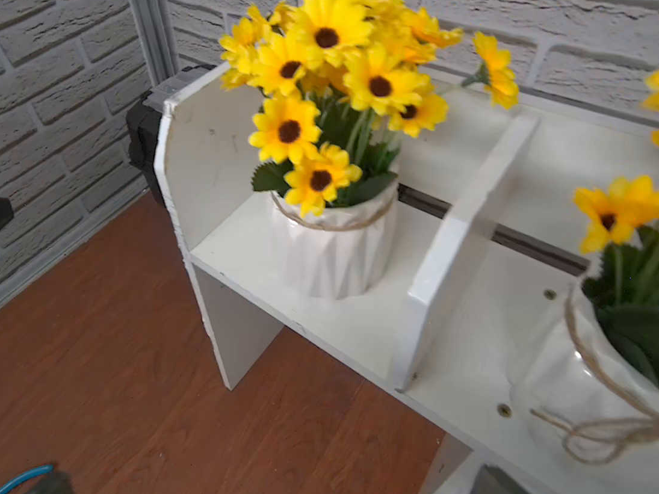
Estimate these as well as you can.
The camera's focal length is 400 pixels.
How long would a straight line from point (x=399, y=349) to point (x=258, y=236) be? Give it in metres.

0.158 metres.

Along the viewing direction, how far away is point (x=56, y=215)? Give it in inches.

28.3 inches.

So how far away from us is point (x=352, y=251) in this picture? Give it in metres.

0.258 metres.

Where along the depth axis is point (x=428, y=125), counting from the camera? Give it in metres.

0.201 metres.

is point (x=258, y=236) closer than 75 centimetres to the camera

Yep.

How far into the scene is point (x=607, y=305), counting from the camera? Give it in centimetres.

19.6 centimetres.

